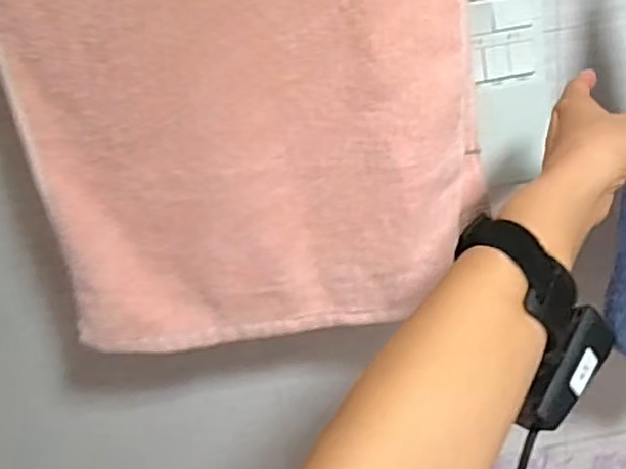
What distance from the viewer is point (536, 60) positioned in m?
0.58

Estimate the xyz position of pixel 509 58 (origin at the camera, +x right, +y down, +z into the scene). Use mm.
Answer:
(167, -149, 578)

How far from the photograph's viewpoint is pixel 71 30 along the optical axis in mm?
474

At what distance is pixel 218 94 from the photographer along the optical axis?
1.641 feet

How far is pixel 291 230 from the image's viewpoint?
542 mm

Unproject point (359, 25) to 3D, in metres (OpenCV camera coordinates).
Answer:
(0.033, -0.145, 0.476)

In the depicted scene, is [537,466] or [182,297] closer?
[182,297]

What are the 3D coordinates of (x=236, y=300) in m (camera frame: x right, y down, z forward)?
(-0.060, 0.053, 0.553)

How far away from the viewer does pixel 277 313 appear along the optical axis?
0.57 metres

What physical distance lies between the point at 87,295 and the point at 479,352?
13.42 inches

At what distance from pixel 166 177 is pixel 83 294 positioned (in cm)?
11.0

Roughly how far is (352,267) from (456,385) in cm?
27.5

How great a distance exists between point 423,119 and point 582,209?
0.17 meters

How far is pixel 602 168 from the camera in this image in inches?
14.55

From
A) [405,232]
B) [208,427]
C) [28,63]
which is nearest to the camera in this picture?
[28,63]

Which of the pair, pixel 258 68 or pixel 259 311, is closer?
pixel 258 68

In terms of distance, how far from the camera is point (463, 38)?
1.592 feet

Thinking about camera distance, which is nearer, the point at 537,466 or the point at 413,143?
the point at 413,143

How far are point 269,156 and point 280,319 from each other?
13.7cm

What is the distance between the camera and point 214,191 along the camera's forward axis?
1.736 feet

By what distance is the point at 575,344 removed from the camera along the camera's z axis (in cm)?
35.9

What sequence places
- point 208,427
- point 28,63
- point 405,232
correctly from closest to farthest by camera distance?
point 28,63 < point 405,232 < point 208,427

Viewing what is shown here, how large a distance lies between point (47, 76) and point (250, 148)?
0.479 feet
